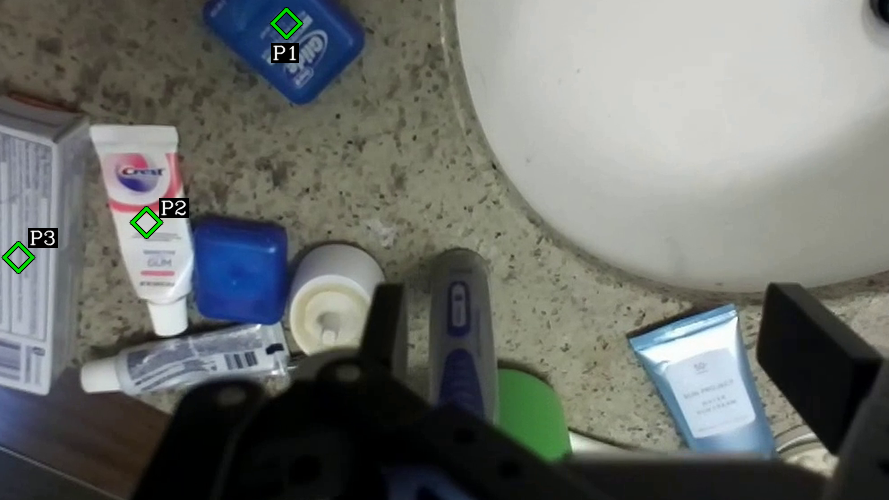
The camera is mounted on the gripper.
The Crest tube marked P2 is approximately 3.5 centimeters in width.
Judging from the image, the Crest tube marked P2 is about 10.1 centimeters long.
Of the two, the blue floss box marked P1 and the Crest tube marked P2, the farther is the Crest tube.
